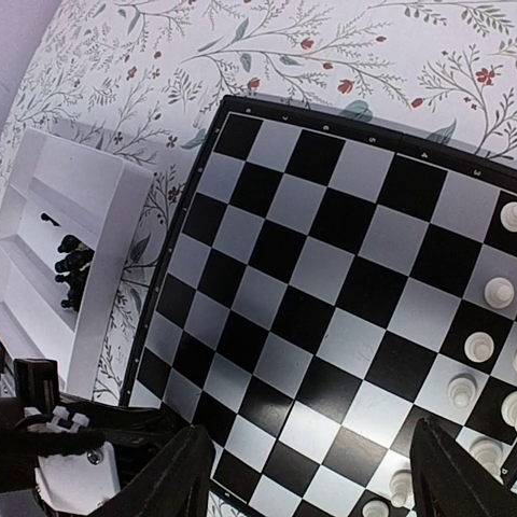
Relative to my gripper, is the board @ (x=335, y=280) on the left or the right? Answer in a sentence. Answer: The lateral correction needed for the board is to the right.
Along the approach direction, how far must the gripper still advance to reach the board? [inches] Answer in a sentence. Answer: Only counting the approach direction, the board is forward of the fingertip plane by 4.8 in.
The tray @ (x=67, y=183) left of the gripper? Answer: yep
